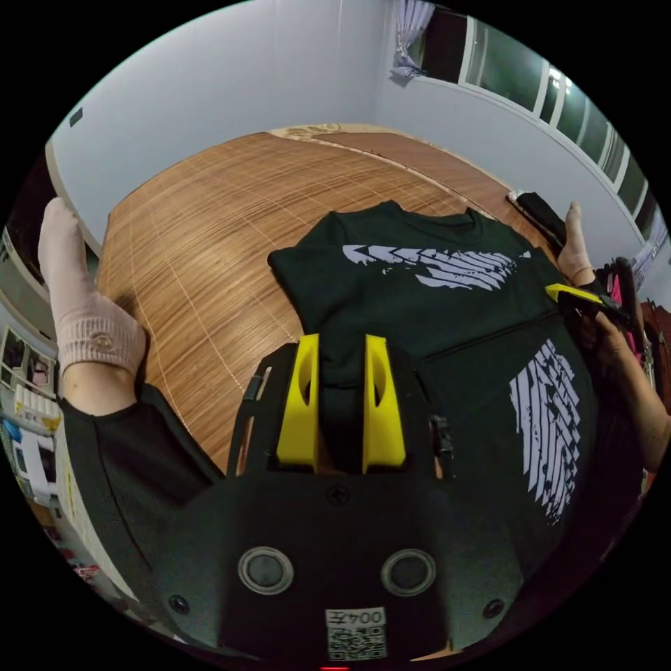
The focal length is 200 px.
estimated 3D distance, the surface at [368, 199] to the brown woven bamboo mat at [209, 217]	33.4 centimetres
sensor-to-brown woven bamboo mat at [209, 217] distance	30.7 centimetres
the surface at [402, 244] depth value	27.8 centimetres
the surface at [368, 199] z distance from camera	34.3 centimetres
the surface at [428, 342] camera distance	21.5 centimetres
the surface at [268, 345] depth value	21.1 centimetres
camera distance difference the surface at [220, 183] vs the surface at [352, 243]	11.6 centimetres
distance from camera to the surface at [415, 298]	23.8 centimetres
